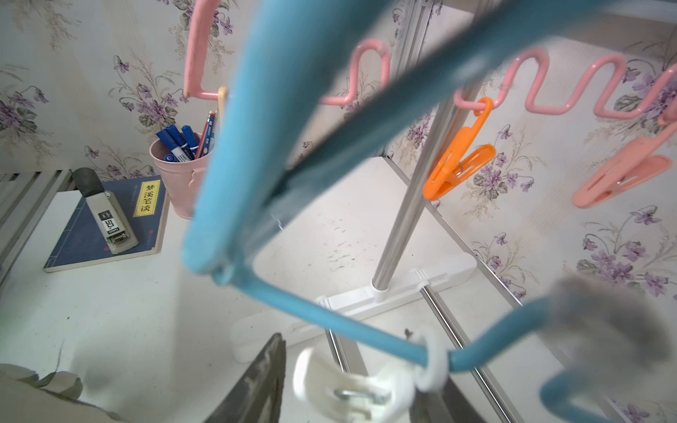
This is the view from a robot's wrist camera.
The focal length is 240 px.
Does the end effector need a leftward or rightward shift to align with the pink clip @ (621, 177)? Right
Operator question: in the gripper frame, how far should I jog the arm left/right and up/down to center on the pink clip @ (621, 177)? Right: 21.6 cm and up: 2.7 cm
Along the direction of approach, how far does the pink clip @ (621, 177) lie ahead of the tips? Approx. 11.4 cm
